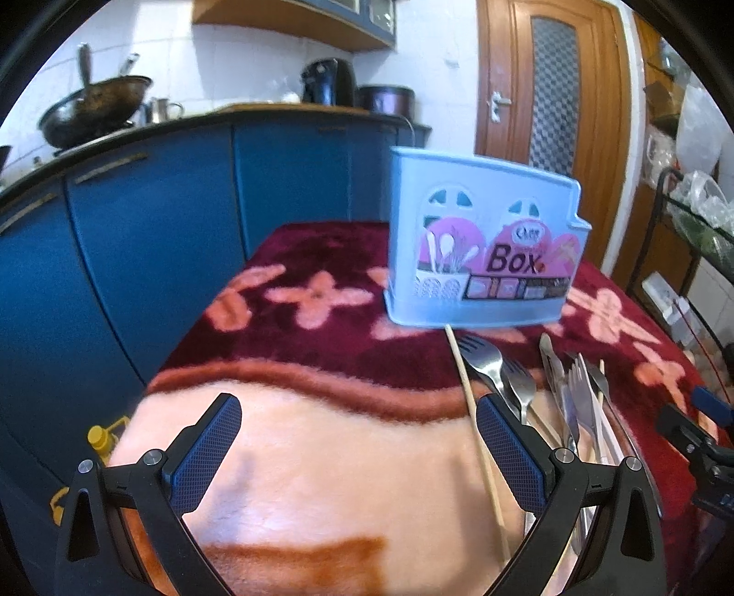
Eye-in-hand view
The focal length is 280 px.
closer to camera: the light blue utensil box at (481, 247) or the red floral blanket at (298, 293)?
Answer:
light blue utensil box
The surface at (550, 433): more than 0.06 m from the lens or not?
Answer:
Yes
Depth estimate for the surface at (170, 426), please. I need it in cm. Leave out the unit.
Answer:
13.5
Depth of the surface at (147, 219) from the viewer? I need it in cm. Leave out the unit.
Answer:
40.7
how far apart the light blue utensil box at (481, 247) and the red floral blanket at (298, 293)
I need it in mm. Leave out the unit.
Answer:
176
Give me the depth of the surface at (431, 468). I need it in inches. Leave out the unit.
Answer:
5.0
